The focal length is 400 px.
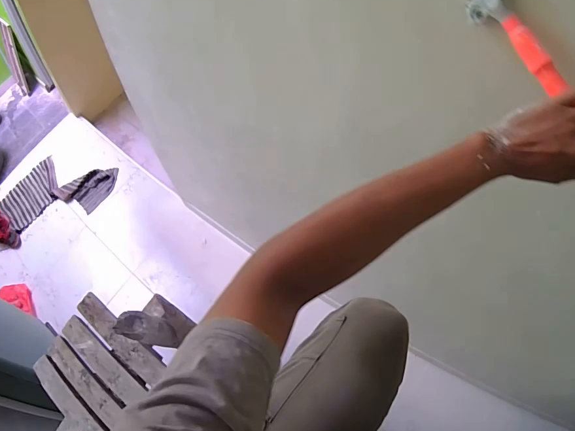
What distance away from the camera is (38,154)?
2602 millimetres

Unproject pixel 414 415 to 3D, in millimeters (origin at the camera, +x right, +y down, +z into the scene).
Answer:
(497, 858, 1496)

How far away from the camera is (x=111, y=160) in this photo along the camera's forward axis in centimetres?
246.5

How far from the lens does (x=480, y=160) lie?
0.360 meters

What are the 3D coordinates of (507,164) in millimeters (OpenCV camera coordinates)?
(219, -49, 358)

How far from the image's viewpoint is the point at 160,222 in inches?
84.47

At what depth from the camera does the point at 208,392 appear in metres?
0.239

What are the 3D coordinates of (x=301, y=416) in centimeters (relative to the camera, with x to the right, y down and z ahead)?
(0.7, 23.3, 42.7)

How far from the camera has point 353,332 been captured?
44.7cm

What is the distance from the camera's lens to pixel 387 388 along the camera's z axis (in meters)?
0.452

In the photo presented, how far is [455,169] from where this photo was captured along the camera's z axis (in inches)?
14.21

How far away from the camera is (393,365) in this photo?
0.458 meters
